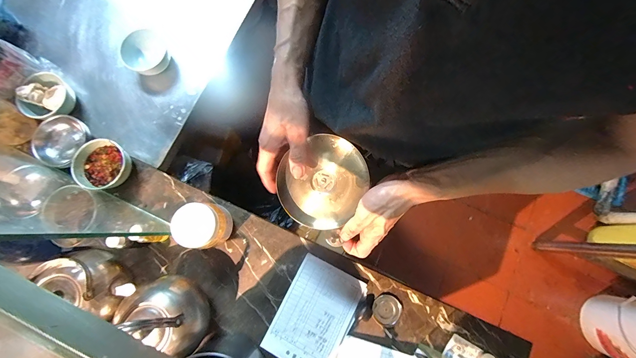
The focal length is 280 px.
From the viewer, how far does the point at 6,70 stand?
54.0 cm

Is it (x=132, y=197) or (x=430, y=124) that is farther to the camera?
(x=132, y=197)

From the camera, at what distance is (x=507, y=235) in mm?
1383

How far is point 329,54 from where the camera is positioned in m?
0.36

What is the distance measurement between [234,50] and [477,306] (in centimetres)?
143.3

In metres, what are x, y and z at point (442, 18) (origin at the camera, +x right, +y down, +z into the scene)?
(0.085, -0.109, 0.189)

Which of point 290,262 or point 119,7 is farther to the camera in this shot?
point 119,7

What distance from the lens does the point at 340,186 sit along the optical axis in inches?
16.35

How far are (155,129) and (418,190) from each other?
0.57 meters

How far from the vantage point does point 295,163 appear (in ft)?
1.27

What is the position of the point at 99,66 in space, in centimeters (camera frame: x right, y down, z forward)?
(-50.9, -26.2, 64.6)

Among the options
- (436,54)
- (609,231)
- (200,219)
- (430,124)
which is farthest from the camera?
(609,231)

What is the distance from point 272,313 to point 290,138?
35.7 centimetres

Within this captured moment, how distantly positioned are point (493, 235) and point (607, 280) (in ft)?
1.58

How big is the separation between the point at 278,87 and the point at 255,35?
1.499 ft

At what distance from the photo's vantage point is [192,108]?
62.7 cm

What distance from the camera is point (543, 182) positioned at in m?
0.32

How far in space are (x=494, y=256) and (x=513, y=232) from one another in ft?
0.48

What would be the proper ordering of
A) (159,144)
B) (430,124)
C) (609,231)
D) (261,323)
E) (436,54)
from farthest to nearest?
1. (609,231)
2. (159,144)
3. (261,323)
4. (430,124)
5. (436,54)

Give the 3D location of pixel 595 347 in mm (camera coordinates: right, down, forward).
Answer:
(1196, 726, 1192)

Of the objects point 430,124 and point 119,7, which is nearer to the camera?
point 430,124

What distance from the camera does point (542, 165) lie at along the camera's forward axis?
1.028 feet

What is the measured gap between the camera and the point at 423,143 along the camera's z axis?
33.6 centimetres
